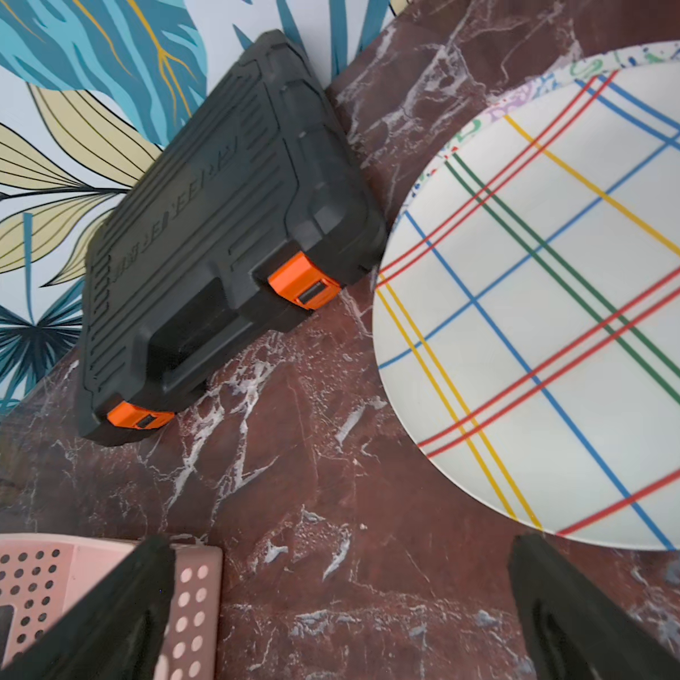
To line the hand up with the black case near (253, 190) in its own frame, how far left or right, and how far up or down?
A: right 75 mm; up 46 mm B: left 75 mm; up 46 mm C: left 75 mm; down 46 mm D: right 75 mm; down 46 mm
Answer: B
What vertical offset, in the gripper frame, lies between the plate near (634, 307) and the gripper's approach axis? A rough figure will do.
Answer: up 9 mm
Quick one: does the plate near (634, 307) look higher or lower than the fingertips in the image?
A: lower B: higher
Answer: B
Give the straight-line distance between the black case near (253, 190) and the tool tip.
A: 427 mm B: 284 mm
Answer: B
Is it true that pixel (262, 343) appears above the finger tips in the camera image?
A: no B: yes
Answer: B
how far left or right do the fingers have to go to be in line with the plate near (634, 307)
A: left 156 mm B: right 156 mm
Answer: B
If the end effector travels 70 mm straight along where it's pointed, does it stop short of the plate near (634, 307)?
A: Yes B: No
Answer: A
